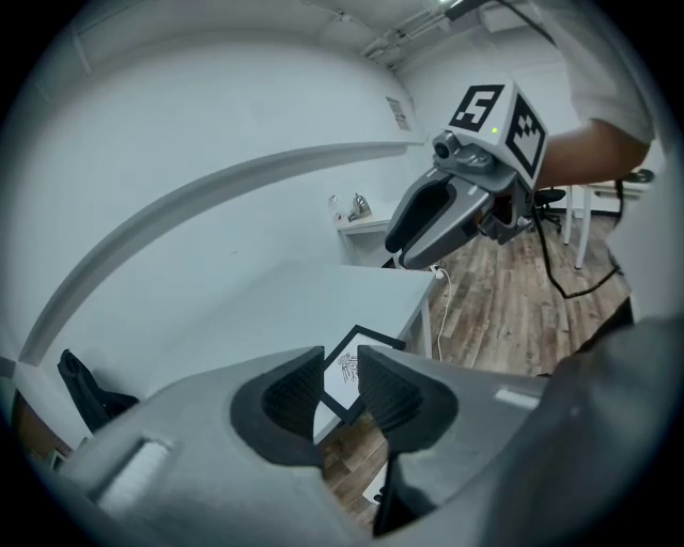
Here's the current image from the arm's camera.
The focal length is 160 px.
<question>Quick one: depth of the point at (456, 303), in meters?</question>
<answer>The depth is 1.121 meters.</answer>
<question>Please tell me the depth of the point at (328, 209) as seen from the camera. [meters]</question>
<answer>About 1.382 meters.</answer>
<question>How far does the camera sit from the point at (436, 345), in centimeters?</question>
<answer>I'd say 95.3 centimeters.</answer>
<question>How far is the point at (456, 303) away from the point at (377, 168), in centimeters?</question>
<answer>About 168.3 centimeters, straight-line.</answer>
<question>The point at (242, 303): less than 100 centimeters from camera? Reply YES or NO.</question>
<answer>YES.</answer>
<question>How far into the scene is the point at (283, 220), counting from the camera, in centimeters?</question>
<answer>Roughly 115.5 centimeters from the viewpoint.</answer>
